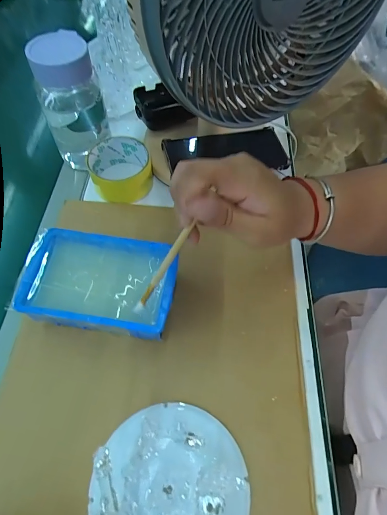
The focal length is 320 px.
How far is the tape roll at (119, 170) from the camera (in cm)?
43.3
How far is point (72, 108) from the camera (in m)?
0.387
